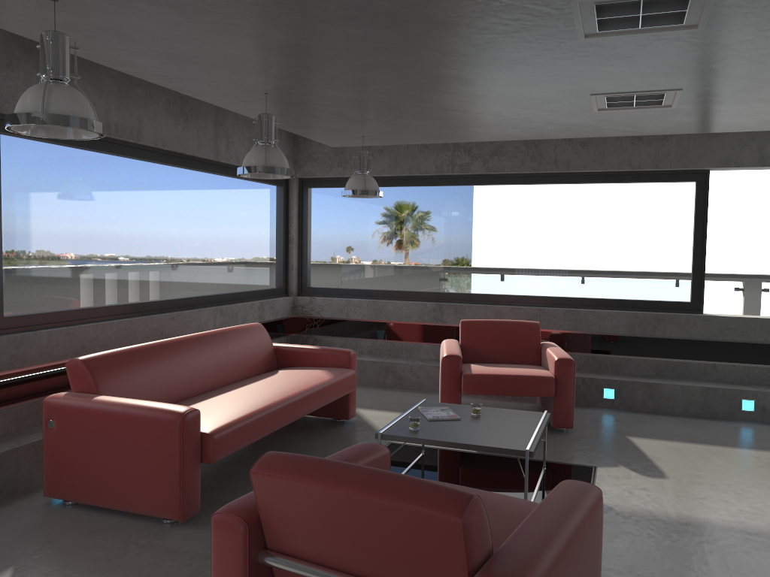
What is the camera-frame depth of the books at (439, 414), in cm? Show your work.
Edges: (418, 407), (460, 418)
Actual size across the view: about 30.9 cm
Size in pixels = sqrt((460 - 418)^2 + (418 - 407)^2) = 43 px
Focal length: about 670 px
Depth = focal length * actual size / size in pixels = 670 * 30.9 / 43 = 481.5 cm
